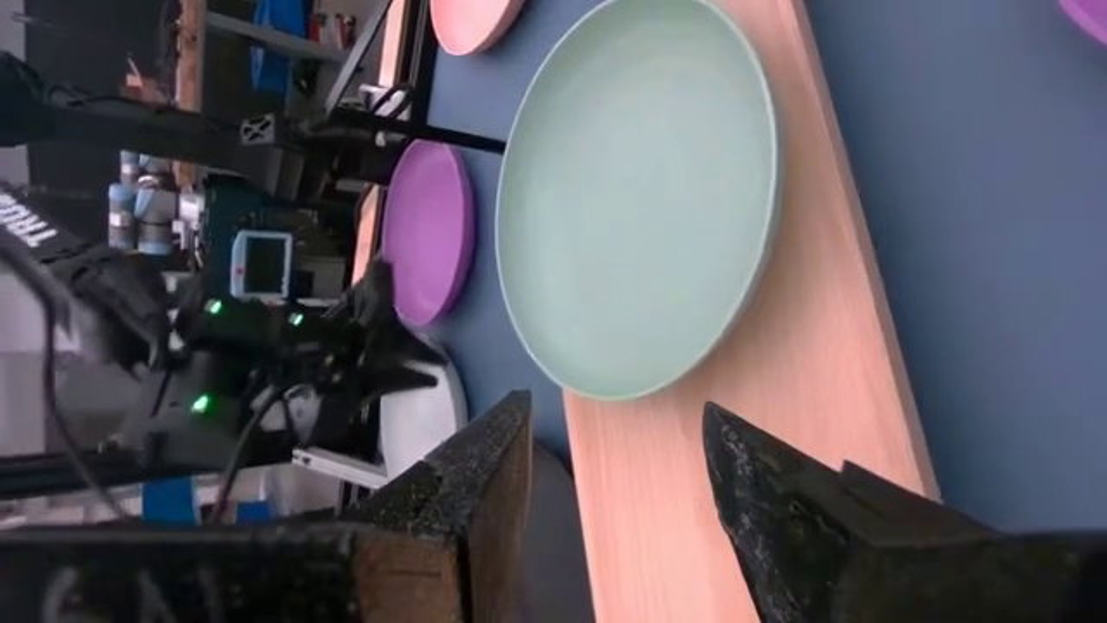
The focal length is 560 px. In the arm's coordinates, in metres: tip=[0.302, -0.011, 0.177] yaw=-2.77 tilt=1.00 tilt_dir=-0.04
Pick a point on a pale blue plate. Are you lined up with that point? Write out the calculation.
Pale blue plate: at (635, 210)
Where the gripper would land if lowered vertically: (971, 359)
Gap right in the image ≈ -0.137 m
Gap up in the image ≈ 0.070 m
Image right, in the arm's axes = (cos(yaw), sin(yaw)) = (cos(-2.77), sin(-2.77)) = (-0.932, -0.363)
Image up, in the arm's axes = (-sin(yaw), cos(yaw)) = (0.363, -0.932)
Move = gap right × image right + gap up × image up = -0.137 × (-0.932, -0.363) + 0.070 × (0.363, -0.932) = (0.153, -0.016) m
New position = tip + move = (0.302, -0.011) + (0.153, -0.016) = (0.455, -0.027) m
Distance to move = √(0.153² + (-0.016)²) = 0.154 m
Lined up (within 0.02 m)? 0.154 ≥ 0.02, so no
